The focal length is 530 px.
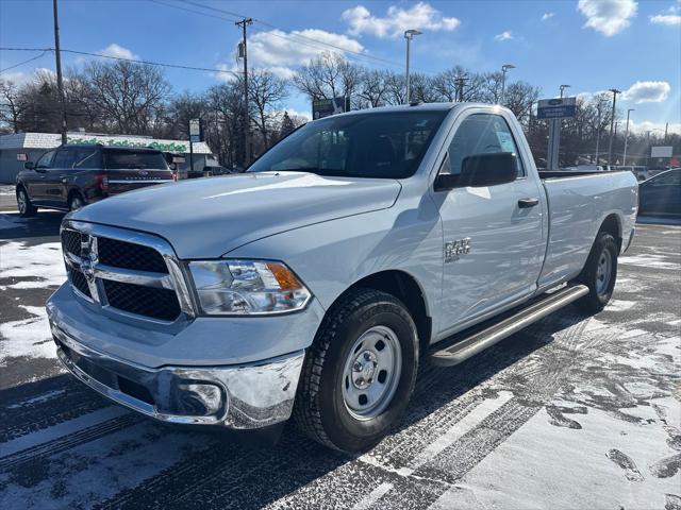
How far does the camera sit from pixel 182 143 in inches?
2351

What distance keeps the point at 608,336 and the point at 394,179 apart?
3.06m

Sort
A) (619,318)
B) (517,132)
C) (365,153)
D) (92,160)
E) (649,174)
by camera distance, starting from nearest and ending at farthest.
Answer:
(365,153) → (517,132) → (619,318) → (92,160) → (649,174)

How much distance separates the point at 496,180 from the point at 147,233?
6.81ft

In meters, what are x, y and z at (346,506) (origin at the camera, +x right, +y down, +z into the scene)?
(0.03, 1.15, 2.41)

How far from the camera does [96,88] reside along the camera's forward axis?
75.3 meters

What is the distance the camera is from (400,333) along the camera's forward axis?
2.88m

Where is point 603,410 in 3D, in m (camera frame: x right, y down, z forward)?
(1.68, 0.99, 3.36)

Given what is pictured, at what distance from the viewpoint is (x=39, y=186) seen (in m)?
12.8

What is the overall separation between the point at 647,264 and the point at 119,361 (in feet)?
28.9

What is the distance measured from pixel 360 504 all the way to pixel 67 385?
2.40 metres

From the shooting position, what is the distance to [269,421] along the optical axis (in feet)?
7.54

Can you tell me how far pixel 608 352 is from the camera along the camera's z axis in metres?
4.47

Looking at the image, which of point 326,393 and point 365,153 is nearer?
point 326,393

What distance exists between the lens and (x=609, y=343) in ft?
15.4

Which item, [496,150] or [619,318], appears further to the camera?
[619,318]

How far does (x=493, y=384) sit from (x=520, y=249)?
99 centimetres

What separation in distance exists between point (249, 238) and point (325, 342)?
0.60 m

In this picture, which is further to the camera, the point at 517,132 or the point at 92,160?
the point at 92,160

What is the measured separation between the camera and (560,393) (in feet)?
11.9

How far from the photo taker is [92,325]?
2.57 m

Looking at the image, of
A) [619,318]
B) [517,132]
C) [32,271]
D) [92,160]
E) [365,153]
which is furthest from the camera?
[92,160]

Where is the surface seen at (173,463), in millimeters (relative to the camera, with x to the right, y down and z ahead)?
(-868, 1089, 2748)
